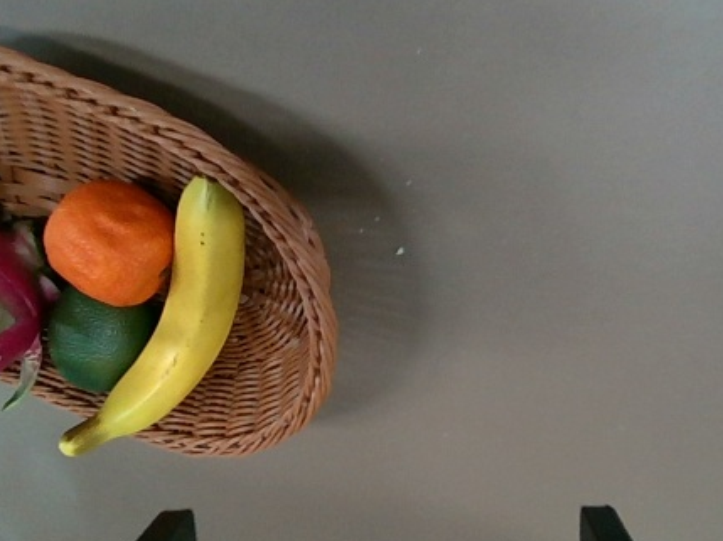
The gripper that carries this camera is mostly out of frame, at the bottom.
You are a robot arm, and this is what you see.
- How much approach distance remains between the fingertips and the green fruit at (96, 337)? Use a full sentence.
- Along the tool axis, the green fruit at (96, 337) sits beyond the tool tip by 9.6 inches.
- What forward advance puts the fingertips level with the orange fruit at (108, 238)? Use a full sentence.
- Ignoring sideways offset, the orange fruit at (108, 238) is ahead of the fingertips along the tool axis by 8.2 inches.
- Please estimate the fingertips' distance from the banana. Use a full sentence.
- The banana lies roughly 11.0 inches from the fingertips.
- left/right + up/down from the gripper's centerline to the orange fruit at (108, 238)
Use a full sentence.
- To line the gripper up with the orange fruit at (108, 238), it should move 6.6 inches to the left and 2.4 inches up.
